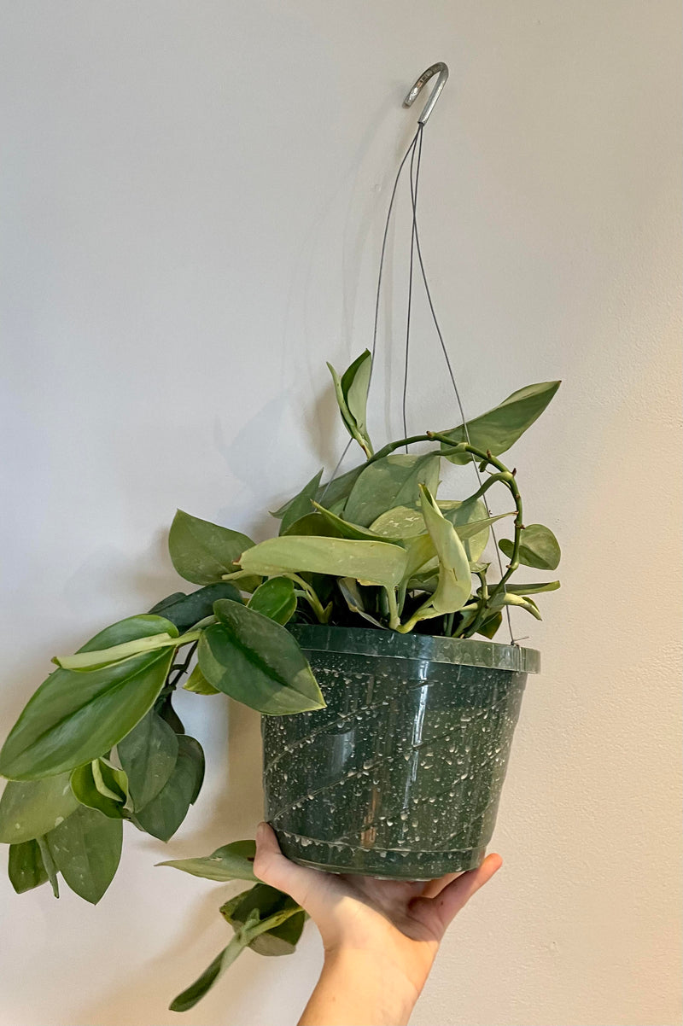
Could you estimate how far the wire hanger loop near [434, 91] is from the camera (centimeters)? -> The depth is 69.5 centimeters.
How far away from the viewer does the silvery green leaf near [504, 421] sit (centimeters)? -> Looks like 61.5 centimeters.
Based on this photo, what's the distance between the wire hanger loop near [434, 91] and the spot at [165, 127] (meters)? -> About 0.185 meters.
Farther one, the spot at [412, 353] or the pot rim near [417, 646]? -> The spot at [412, 353] is further.
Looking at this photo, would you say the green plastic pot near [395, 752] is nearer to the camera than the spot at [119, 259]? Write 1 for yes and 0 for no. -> 1
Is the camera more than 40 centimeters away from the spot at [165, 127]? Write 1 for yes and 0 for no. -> 1
